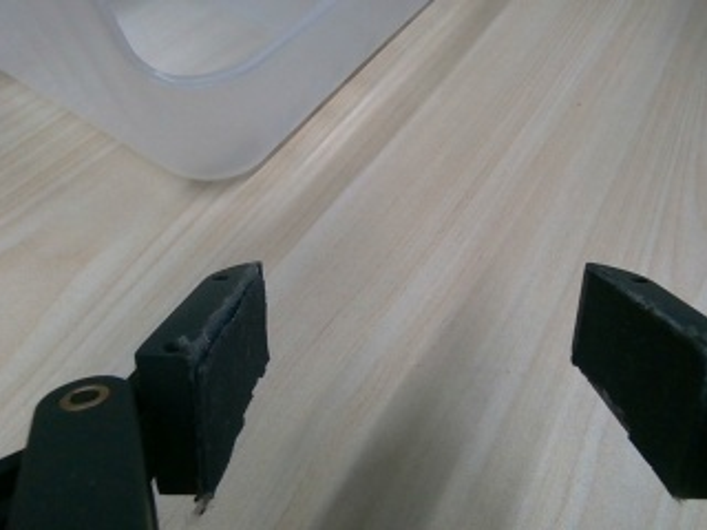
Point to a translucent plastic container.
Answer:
[186, 76]

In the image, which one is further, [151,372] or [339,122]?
[339,122]

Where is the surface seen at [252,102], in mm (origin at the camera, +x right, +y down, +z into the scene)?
(-29, -47, 141)

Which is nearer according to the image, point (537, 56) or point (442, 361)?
point (442, 361)

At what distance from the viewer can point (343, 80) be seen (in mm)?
197

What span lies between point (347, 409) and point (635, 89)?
19.4 cm

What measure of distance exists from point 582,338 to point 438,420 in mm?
58

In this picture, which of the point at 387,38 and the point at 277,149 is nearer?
the point at 277,149

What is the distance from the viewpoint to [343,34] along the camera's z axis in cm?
16.6

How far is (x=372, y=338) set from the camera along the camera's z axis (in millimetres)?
147

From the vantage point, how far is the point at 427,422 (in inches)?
5.33

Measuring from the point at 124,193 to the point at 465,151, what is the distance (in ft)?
0.41

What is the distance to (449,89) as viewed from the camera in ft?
0.67

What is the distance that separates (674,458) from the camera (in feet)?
0.22

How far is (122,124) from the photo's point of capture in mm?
161

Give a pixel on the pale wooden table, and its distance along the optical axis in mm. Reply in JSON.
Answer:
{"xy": [531, 166], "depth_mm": 185}

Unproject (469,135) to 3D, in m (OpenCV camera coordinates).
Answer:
(0.047, -0.052, 0.191)

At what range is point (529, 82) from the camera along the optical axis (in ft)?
0.69
